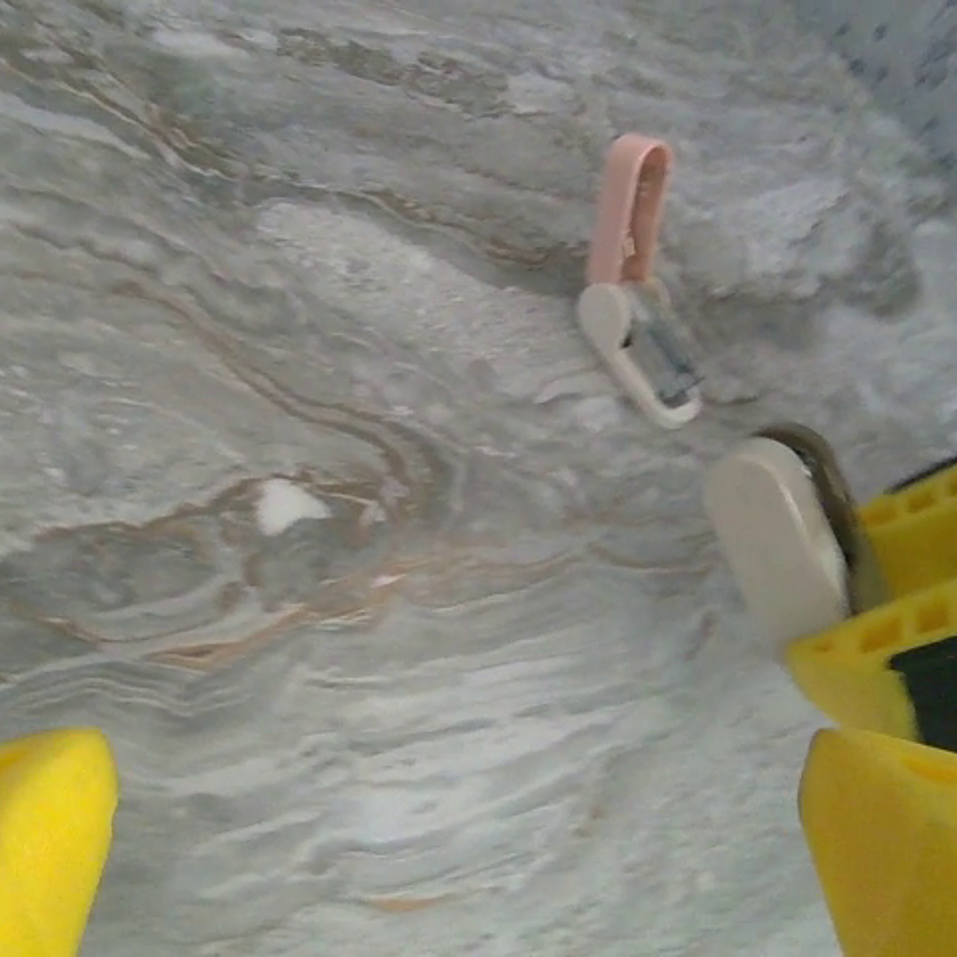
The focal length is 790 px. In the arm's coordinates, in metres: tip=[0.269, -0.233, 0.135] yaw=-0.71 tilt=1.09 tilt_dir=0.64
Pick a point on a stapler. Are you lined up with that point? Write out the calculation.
Stapler: at (637, 280)
Where the gripper would land if it went straight down: (267, 888)
Error right in the picture: about 0.116 m
Error up in the picture: about 0.225 m
Picture right, in the arm's axes = (cos(yaw), sin(yaw)) = (cos(-0.71), sin(-0.71)) = (0.758, -0.652)
Picture up, in the arm's axes = (-sin(yaw), cos(yaw)) = (0.652, 0.758)
Move = error right * picture right + error up * picture up = 0.116 * (0.758, -0.652) + 0.225 * (0.652, 0.758) = (0.235, 0.095) m
Target = tip + move = (0.269, -0.233) + (0.235, 0.095) = (0.504, -0.138) m
Distance to move = sqrt(0.235^2 + 0.095^2) = 0.253 m
Lined up (within 0.02 m)? 0.253 >= 0.02, so no
